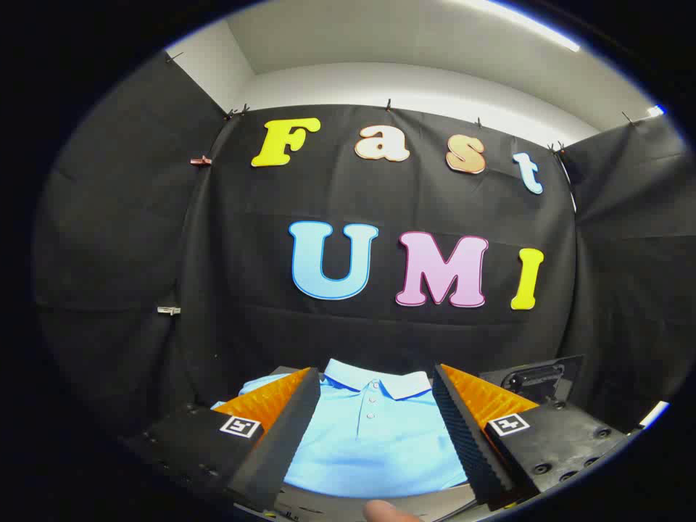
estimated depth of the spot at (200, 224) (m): 0.871
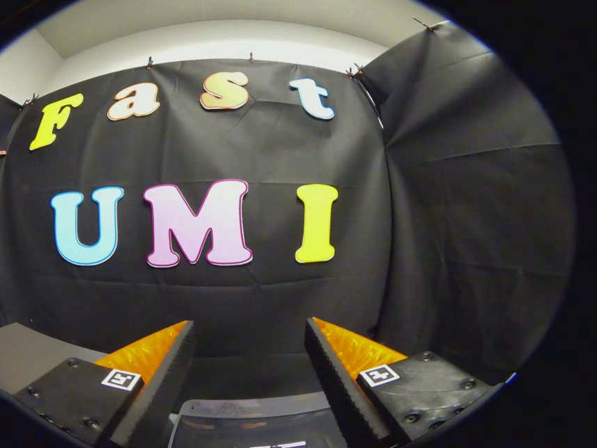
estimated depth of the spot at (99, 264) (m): 0.527
